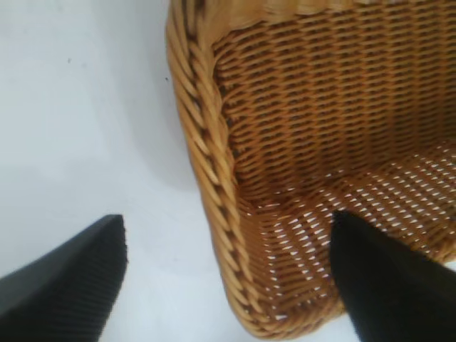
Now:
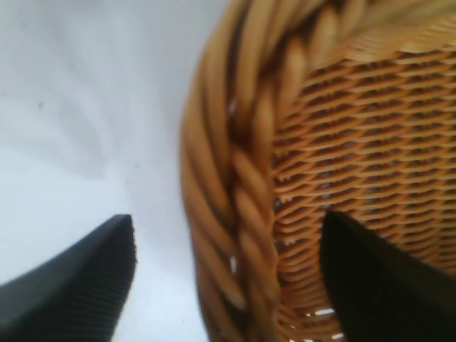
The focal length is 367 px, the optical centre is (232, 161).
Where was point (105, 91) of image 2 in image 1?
[108, 50]
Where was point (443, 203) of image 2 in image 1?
[344, 119]
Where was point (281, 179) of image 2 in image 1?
[230, 104]
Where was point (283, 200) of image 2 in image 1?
[233, 119]
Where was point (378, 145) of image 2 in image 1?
[292, 78]
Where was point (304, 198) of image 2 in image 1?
[247, 117]
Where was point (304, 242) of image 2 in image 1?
[250, 149]
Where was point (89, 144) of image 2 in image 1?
[99, 87]
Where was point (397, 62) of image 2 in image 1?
[298, 22]
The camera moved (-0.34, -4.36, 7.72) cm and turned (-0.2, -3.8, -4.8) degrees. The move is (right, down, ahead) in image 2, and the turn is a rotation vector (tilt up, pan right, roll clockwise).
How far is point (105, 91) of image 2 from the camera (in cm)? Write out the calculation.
Same point in image 1: (108, 50)
Lens distortion: small
With the camera's turn undone = (108, 50) rotated by (0.2, 3.8, 4.8) degrees = (144, 42)
Parallax in y = 42 − 91 = -49 px
Pixels from centre = 42 − 161 = -119 px
Depth = (focal length × move down − pixels from centre × move ahead) ÷ parallax = (367 × (-4.36) − (-119) × 7.72) ÷ (-49) = (-1600.12 − (-918.68)) ÷ (-49) = -681.44 ÷ (-49) = 13.9 cm
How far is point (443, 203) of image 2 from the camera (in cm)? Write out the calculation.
Same point in image 1: (344, 119)
Lens distortion: small
With the camera's turn undone = (344, 119) rotated by (0.2, 3.8, 4.8) degrees = (375, 127)
Parallax in y = 127 − 203 = -76 px
Pixels from centre = 127 − 161 = -34 px
Depth = (focal length × move down − pixels from centre × move ahead) ÷ parallax = (367 × (-4.36) − (-34) × 7.72) ÷ (-76) = (-1600.12 − (-262.48)) ÷ (-76) = -1337.64 ÷ (-76) = 17.6 cm
